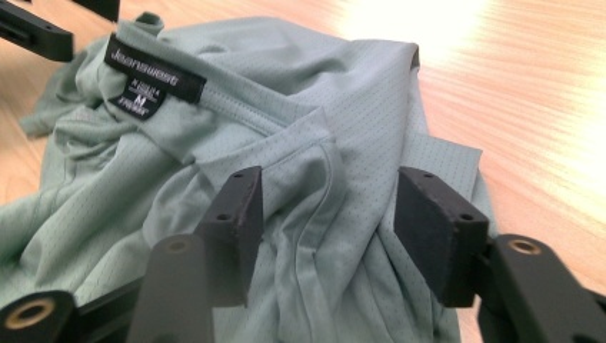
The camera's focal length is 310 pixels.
Checking: how far is point (506,185) from the black neck label seen at (153,76) in centimetres?
19.6 centimetres

How far is the shirt seen at (322,215) from point (260,16) in centimetres?
19.8 centimetres

Estimate, in the real 3D scene, the distance from point (227,139) to point (282,56). Use centimetres.
7.7 centimetres

For this photo, is the black neck label seen at (153,76) or the shirt seen at (322,215) closer to the camera?
The shirt

